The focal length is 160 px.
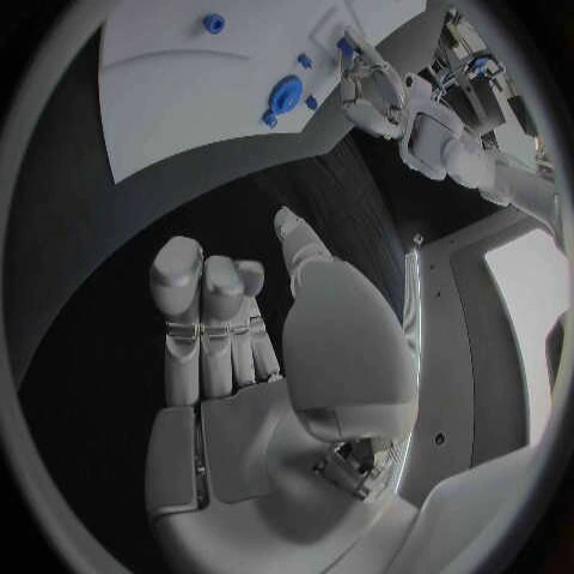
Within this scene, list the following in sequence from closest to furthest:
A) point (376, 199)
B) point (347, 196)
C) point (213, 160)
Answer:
point (213, 160) < point (347, 196) < point (376, 199)

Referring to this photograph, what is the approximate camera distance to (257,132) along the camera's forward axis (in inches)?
9.37

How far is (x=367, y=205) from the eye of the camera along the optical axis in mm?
1677

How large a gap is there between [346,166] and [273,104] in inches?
68.19

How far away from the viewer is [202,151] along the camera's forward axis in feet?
0.628

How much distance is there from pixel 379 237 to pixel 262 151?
1898 mm

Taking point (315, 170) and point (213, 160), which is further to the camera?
point (315, 170)

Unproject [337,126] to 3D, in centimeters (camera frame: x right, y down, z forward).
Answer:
(19.3, -45.1, 44.3)

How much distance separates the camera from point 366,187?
178.0 cm

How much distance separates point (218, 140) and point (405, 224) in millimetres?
3089

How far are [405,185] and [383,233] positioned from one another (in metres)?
1.025

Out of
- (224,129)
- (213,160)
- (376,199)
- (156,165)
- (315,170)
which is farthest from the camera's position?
(376,199)

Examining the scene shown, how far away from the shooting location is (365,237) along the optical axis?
1.486 m

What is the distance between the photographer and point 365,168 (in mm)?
1918

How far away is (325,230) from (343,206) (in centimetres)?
40.7

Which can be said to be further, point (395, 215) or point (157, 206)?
point (395, 215)

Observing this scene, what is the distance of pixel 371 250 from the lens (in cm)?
152.5

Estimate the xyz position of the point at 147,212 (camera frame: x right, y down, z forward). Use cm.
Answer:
(-21.2, -9.3, 19.0)

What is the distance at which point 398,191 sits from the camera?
6.825 feet

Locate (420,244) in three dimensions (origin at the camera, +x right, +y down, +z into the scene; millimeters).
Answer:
(2462, -595, 2233)

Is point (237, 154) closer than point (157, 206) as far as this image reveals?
No

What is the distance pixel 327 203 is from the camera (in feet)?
3.843

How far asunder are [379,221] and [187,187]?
7.269 feet
